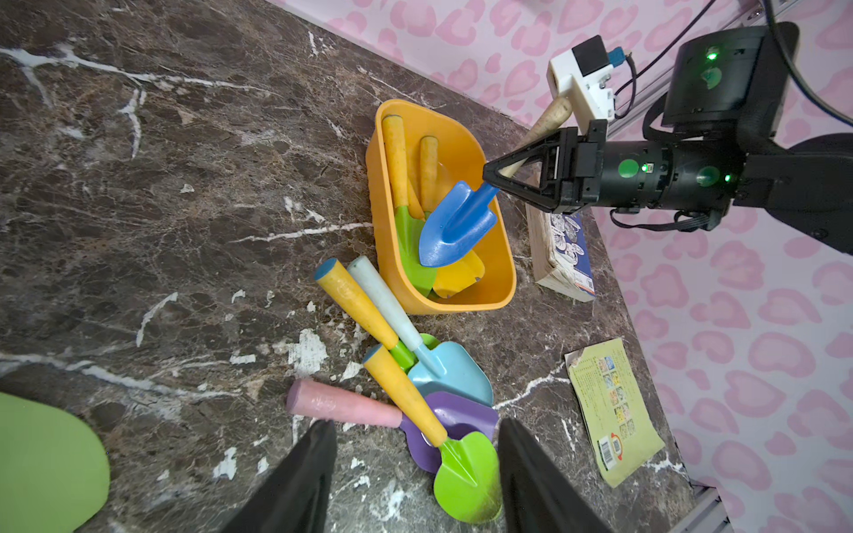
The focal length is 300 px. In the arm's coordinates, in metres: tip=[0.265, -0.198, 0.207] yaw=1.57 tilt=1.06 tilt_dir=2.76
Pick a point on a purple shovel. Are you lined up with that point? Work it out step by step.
Purple shovel: pixel (318, 400)
Spot straight below the gripper: (283, 432)
Offset right in the picture ~ 0.017 m
Offset up in the picture ~ 0.020 m
Picture right, in the arm's axes = (cos(yaw), sin(yaw)) = (cos(1.57), sin(1.57)) = (0.001, 1.000)
Picture up, in the arm's axes = (-sin(yaw), cos(yaw)) = (-1.000, 0.001)
Move = offset right * picture right + offset up * picture up = 0.017 * (0.001, 1.000) + 0.020 * (-1.000, 0.001) = (-0.020, 0.017) m
Target = tip + move = (0.265, -0.198) + (-0.020, 0.017) = (0.245, -0.181) m
Length of the move = sqrt((-0.020)**2 + 0.017**2) = 0.026 m
Lined up (within 0.02 m)? 0.026 >= 0.02, so no
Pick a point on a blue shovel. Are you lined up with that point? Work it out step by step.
Blue shovel: pixel (445, 371)
Spot straight below the gripper: (283, 432)
Offset right in the picture ~ 0.145 m
Offset up in the picture ~ 0.052 m
Picture right, in the arm's axes = (cos(yaw), sin(yaw)) = (cos(1.57), sin(1.57)) = (0.001, 1.000)
Picture up, in the arm's axes = (-sin(yaw), cos(yaw)) = (-1.000, 0.001)
Move = offset right * picture right + offset up * picture up = 0.145 * (0.001, 1.000) + 0.052 * (-1.000, 0.001) = (-0.052, 0.145) m
Target = tip + move = (0.265, -0.198) + (-0.052, 0.145) = (0.213, -0.053) m
Length of the move = sqrt((-0.052)**2 + 0.145**2) = 0.154 m
Lined up (within 0.02 m)? 0.154 >= 0.02, so no
